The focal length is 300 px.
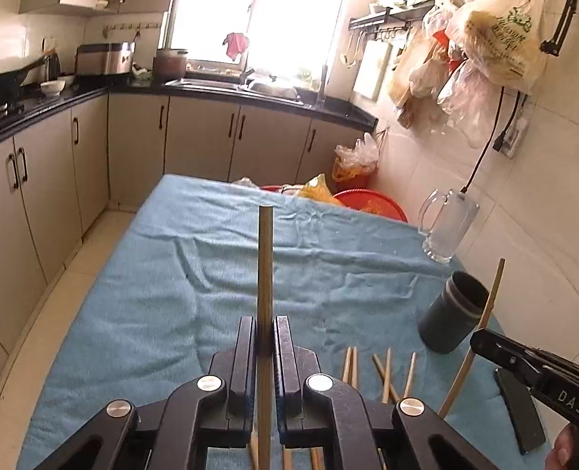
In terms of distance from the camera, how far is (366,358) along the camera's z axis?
342 mm

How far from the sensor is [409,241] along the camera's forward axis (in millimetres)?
640

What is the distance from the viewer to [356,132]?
1.481 meters

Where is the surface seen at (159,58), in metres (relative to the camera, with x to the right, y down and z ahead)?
(-0.758, -1.092, 1.433)

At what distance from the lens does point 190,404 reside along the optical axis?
0.060 metres

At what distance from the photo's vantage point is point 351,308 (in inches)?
16.16

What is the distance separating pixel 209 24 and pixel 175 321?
2.040 metres

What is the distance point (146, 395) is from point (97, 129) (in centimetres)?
147.3

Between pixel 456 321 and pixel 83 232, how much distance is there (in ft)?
5.293

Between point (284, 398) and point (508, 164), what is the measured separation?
2.748ft

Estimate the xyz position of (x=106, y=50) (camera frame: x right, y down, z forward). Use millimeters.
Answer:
(-892, -954, 1055)

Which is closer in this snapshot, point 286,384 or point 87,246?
point 286,384

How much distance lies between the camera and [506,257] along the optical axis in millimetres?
596

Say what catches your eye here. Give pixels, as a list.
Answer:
- wooden chopstick [266,265]

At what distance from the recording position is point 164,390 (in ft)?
0.779

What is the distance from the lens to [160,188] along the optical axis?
0.540m

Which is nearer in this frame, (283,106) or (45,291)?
(45,291)

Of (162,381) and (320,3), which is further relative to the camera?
(320,3)
